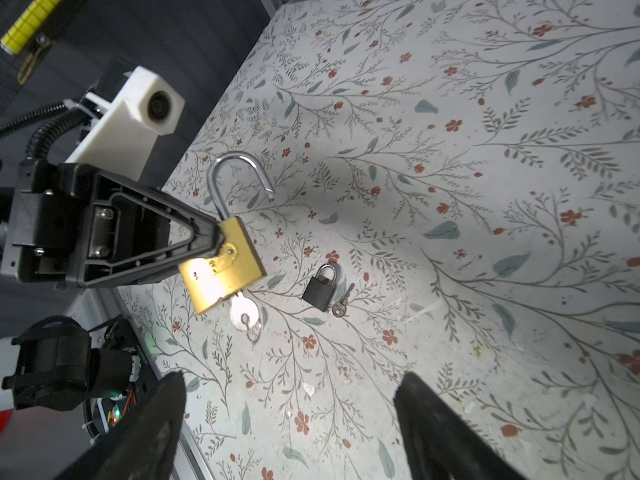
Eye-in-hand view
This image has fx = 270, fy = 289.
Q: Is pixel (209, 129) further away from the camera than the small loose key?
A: Yes
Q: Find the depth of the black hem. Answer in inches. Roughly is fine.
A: Not in this picture
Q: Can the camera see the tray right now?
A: No
